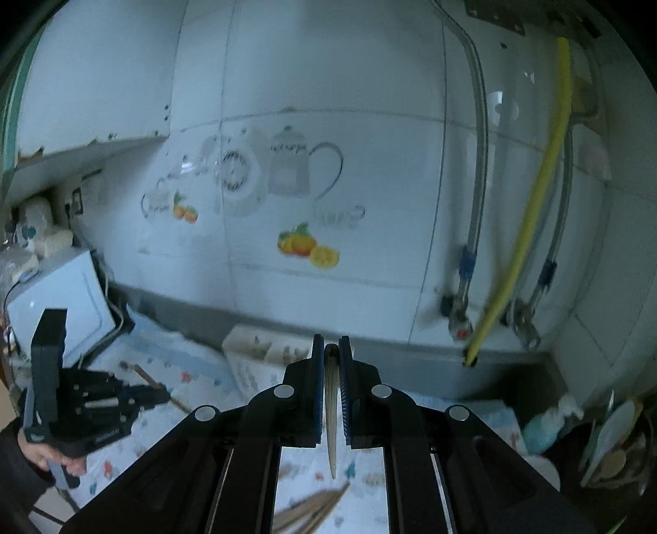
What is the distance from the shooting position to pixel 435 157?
0.930 ft

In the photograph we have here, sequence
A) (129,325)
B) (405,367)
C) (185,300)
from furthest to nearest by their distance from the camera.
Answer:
(129,325), (185,300), (405,367)

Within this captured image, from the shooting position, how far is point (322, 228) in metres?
0.364

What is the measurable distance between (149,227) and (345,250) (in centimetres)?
42.3

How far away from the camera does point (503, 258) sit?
314 millimetres

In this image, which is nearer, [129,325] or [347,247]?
[347,247]

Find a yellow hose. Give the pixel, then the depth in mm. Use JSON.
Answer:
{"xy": [530, 222], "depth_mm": 231}

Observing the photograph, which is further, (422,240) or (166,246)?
(166,246)

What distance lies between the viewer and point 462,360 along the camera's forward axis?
385mm

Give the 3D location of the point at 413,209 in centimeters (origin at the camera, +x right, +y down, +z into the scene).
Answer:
(11.8, -9.5, 32.3)

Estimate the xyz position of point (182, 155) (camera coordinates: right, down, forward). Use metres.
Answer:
(-0.255, -0.218, 0.353)

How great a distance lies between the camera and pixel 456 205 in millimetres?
304

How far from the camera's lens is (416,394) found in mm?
432

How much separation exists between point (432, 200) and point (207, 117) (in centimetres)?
37.3

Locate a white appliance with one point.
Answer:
[62,296]

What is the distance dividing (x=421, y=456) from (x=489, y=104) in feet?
1.262

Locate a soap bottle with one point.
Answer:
(542, 423)

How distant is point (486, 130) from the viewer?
21.0 cm

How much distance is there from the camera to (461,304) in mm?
325

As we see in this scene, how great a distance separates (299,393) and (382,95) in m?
0.343
